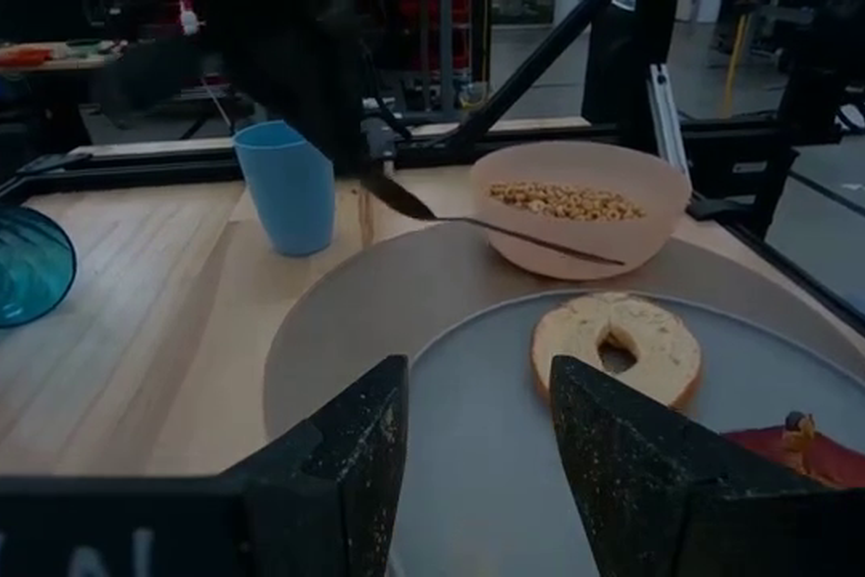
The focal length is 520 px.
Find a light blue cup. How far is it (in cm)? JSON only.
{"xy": [285, 169], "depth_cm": 40.3}
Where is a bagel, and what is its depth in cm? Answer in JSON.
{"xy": [614, 319], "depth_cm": 32.6}
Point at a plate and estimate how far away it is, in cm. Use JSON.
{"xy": [489, 523], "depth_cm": 23.2}
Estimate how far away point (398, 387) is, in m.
0.091
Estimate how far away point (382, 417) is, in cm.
7.7
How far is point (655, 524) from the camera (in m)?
0.066
